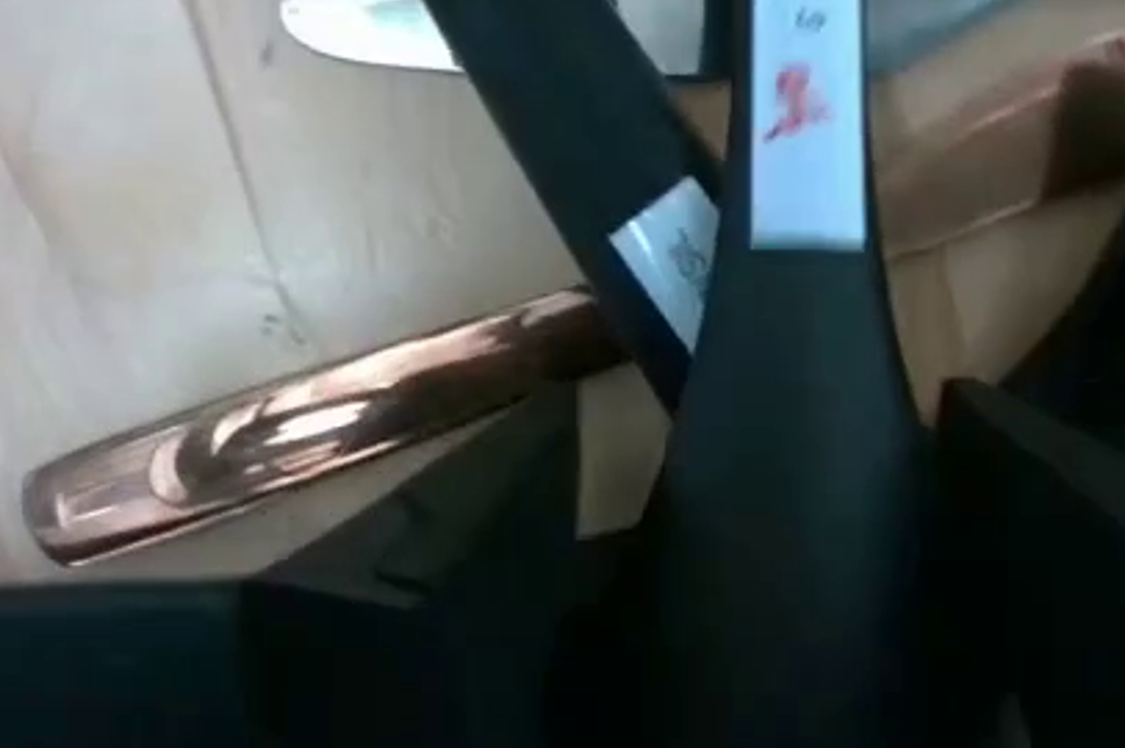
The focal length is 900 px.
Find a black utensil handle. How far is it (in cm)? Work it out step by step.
Position in the image: (616, 162)
Edge pixels: (476, 86), (611, 8)
Apparent span = √((611 - 476)² + (86 - 8)²) = 156 px
Actual span ≈ 1.8 cm
Distance = focal length × actual span / apparent span = 900 × 1.8 / 156 = 10.4 cm
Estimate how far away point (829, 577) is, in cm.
8.3
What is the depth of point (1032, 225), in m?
0.133
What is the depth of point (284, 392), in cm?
12.0
